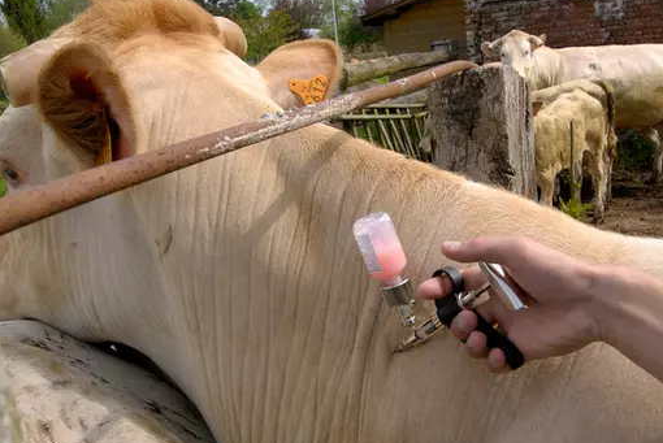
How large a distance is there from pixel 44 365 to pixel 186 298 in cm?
38

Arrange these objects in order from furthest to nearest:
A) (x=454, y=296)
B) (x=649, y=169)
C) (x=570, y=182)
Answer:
1. (x=649, y=169)
2. (x=570, y=182)
3. (x=454, y=296)

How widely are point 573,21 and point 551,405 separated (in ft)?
44.8

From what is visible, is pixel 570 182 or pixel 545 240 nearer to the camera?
pixel 545 240

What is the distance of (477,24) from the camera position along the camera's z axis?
13.9m

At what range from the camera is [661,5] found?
40.3 ft

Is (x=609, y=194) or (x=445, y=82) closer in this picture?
(x=445, y=82)

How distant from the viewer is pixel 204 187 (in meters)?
1.52

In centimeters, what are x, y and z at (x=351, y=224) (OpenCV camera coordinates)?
(4, 1, 142)

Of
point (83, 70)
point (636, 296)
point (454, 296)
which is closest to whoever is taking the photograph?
point (636, 296)

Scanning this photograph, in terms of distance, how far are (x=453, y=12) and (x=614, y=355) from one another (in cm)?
2120

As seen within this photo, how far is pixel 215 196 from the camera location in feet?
4.95

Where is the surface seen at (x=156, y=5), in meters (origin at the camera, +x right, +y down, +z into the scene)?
(-0.47, -0.59, 1.79)

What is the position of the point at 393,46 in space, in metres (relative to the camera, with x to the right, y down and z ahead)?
(2.18, -6.18, 22.88)

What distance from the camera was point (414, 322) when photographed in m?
1.25

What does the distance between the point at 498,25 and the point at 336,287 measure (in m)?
13.6

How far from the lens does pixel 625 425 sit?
1027 mm

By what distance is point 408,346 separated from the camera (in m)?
1.28

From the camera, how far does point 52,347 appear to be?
1739mm

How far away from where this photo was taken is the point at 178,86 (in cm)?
161

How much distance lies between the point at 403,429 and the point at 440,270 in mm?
337

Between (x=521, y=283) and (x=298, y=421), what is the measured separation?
0.64 meters
